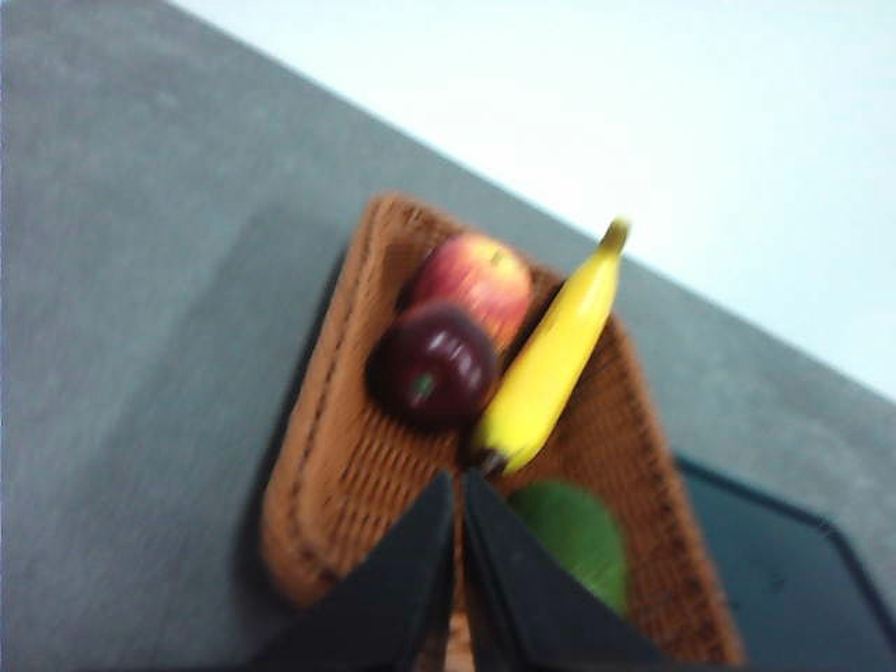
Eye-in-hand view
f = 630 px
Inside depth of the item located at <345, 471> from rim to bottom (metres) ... 0.06 metres
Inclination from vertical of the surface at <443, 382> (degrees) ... 19 degrees
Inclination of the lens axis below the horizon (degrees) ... 30 degrees
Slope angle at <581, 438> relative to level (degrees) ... 70 degrees
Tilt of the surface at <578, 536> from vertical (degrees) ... 75 degrees
